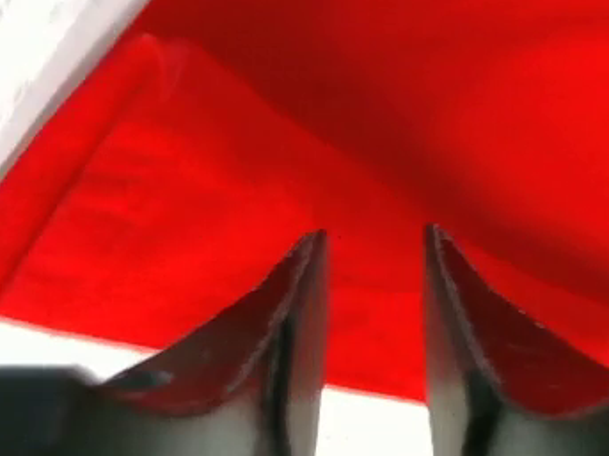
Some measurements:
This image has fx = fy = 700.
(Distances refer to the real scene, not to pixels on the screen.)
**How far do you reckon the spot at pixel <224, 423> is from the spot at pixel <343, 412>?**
Around 0.272 m

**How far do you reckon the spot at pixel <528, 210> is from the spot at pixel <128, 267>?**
Around 0.141 m

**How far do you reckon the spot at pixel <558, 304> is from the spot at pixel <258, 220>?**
Around 0.153 m

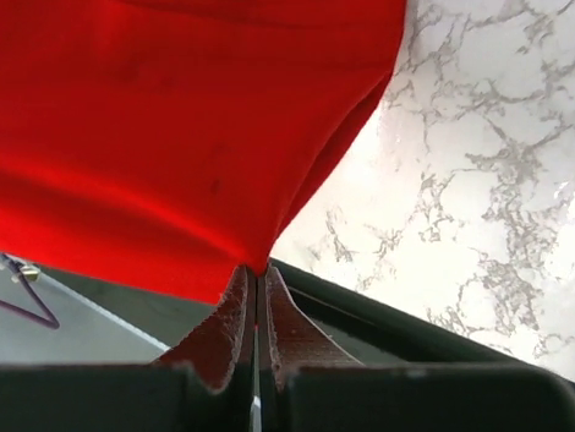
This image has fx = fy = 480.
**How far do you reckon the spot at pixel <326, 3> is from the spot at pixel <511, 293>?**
Around 0.185 m

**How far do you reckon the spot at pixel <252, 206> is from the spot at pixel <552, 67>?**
Around 0.145 m

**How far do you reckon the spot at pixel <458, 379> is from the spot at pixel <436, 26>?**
Around 0.228 m

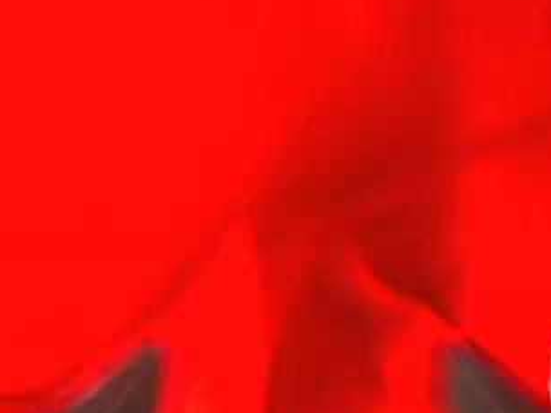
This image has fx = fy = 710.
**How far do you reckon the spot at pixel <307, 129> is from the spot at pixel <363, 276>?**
Around 0.058 m

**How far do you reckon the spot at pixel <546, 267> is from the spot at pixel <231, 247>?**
Around 0.117 m

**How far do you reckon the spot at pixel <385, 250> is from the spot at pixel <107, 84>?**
Around 0.116 m

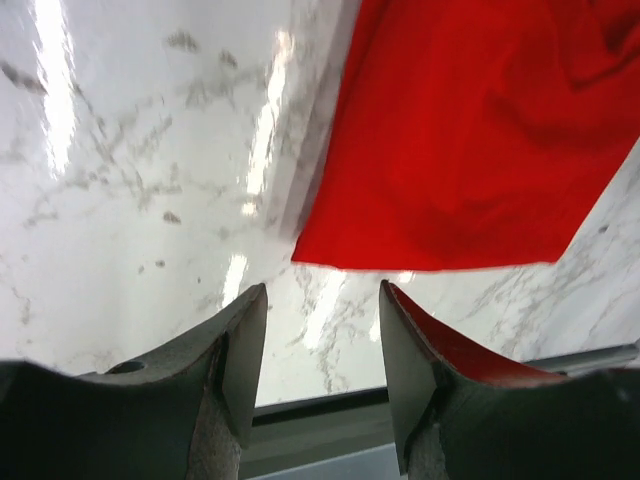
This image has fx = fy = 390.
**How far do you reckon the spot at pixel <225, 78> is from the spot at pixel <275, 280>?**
Around 0.140 m

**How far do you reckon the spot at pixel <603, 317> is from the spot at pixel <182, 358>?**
Around 0.628 m

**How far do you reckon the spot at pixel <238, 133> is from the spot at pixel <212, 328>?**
Around 0.128 m

